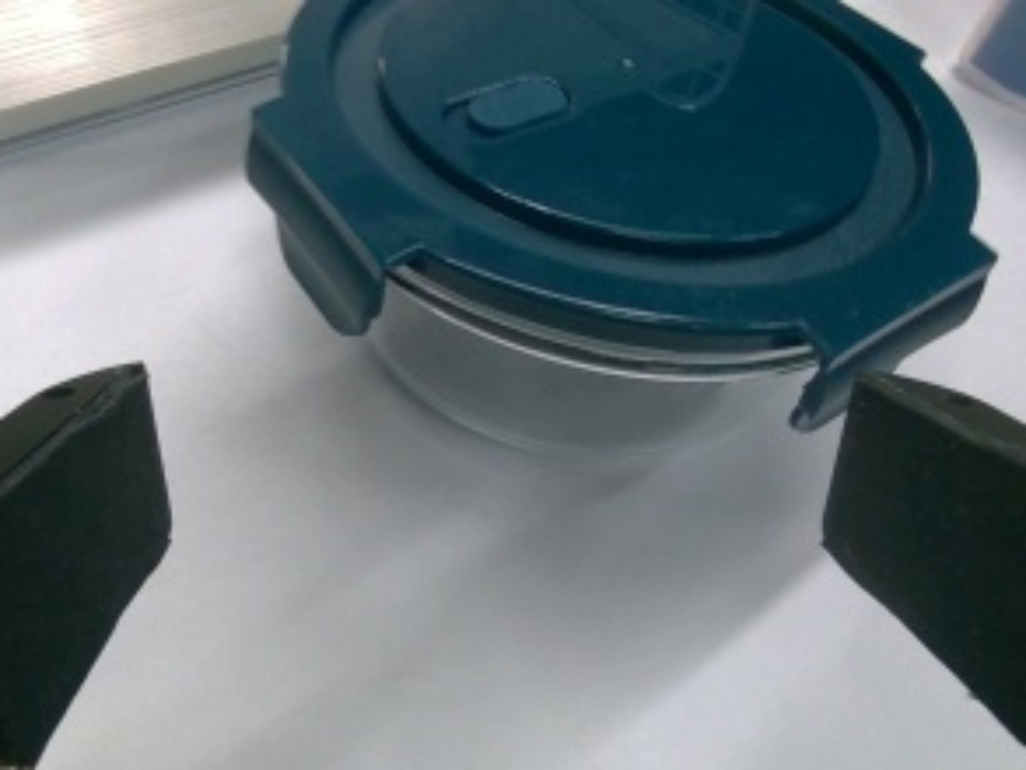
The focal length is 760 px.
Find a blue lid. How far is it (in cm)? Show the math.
Location: (670, 169)
Opposite edges: (278, 213), (971, 213)
Apparent span = 971 - 278 = 693 px
Physical span: about 13.4 cm
Depth = focal length * physical span / apparent span = 760 * 13.4 / 693 = 14.7 cm
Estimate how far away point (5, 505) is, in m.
0.07
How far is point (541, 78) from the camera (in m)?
0.16
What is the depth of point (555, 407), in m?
0.18
